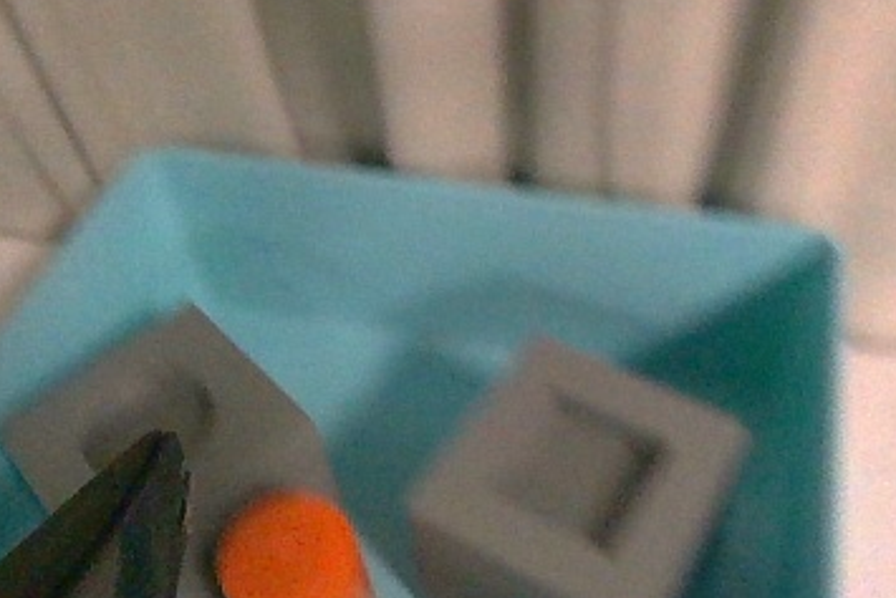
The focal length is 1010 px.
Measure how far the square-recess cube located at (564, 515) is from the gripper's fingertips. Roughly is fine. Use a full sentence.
Measured at the fingertips, my distance to the square-recess cube located at (564, 515) is 25 centimetres.
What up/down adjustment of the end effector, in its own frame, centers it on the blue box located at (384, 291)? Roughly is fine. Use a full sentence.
In gripper coordinates, the vertical correction needed to align with the blue box located at (384, 291) is 20 centimetres down.
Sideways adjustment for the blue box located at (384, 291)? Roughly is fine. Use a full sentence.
Laterally, the blue box lies away from the gripper tips by 5 centimetres left.
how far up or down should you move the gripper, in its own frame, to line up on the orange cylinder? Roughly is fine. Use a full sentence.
To line the gripper up with the orange cylinder in its own frame, it must move 19 centimetres down.
